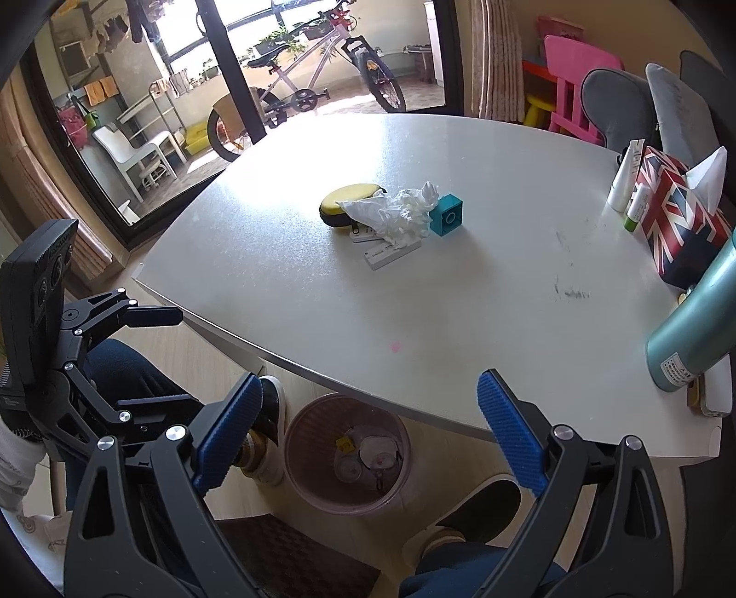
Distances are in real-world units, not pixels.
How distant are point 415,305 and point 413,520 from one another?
52.4 centimetres

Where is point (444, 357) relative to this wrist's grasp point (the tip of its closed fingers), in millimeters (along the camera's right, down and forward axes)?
(58, 9, 82)

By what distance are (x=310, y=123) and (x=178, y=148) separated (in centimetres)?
244.7

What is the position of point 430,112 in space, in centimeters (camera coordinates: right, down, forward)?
(35.0, -104.5, 132.3)

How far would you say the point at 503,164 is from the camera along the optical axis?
0.344 m

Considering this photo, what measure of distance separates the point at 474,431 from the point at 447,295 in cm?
11.8

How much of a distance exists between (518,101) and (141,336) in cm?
205.6

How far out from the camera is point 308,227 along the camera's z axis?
13.18 inches

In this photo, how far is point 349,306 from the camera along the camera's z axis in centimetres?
25.6

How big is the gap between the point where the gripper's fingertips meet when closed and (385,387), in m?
0.085

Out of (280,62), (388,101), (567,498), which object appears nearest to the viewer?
(567,498)

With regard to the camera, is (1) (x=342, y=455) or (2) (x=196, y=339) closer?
(1) (x=342, y=455)

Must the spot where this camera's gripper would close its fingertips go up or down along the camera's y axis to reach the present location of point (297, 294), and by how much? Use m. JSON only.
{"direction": "up", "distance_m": 0.040}

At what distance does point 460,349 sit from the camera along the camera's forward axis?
0.212 m

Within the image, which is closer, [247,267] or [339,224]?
[339,224]

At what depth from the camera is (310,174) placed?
0.416m

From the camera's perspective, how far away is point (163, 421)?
0.388 ft

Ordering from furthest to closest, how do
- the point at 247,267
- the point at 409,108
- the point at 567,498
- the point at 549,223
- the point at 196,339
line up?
the point at 409,108 → the point at 196,339 → the point at 247,267 → the point at 549,223 → the point at 567,498

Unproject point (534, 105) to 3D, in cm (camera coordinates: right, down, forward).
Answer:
(80.4, -93.5, 95.7)

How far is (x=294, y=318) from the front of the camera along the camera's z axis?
0.856ft

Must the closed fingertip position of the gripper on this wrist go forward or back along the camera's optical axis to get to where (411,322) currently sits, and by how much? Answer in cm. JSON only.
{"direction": "forward", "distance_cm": 10.6}

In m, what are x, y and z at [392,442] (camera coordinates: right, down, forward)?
(0.052, 0.315, 0.561)

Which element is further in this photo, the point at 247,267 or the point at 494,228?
the point at 247,267

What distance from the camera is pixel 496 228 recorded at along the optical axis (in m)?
0.276

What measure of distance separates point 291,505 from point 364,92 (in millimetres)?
2786

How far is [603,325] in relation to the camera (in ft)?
0.622

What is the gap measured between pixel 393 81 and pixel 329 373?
1.921 metres
